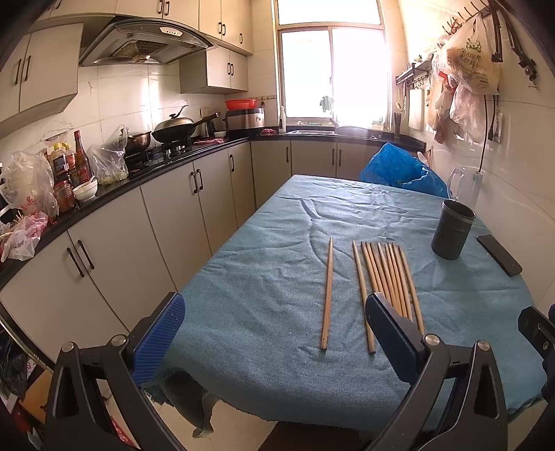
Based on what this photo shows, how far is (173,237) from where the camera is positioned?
104.4 centimetres

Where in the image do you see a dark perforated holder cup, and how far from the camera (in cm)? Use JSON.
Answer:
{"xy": [451, 229], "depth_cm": 30.6}

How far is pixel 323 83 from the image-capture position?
177.5 centimetres

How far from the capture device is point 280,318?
0.835 feet

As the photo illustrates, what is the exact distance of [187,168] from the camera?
106.2 cm

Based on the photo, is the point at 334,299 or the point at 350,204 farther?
the point at 350,204

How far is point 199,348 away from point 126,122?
152.6 cm

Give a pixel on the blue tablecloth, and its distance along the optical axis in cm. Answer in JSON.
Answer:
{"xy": [263, 305], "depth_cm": 27.4}

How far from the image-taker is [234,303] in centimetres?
27.8

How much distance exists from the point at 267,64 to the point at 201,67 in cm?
82.1

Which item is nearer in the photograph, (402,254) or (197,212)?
(402,254)

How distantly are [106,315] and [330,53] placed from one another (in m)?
2.686

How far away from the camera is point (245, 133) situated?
1.670 meters

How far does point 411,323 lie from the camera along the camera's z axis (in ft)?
0.246

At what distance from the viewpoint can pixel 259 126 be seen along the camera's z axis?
165.1 centimetres

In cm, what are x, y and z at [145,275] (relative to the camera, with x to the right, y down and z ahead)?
(-62.5, 20.9, 87.6)

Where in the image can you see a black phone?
(498,254)

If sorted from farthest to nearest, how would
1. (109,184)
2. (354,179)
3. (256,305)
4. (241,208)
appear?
(241,208)
(354,179)
(109,184)
(256,305)

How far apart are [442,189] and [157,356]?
3.439 ft

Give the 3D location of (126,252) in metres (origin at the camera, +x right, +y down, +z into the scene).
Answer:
(-0.642, 0.085, 0.752)
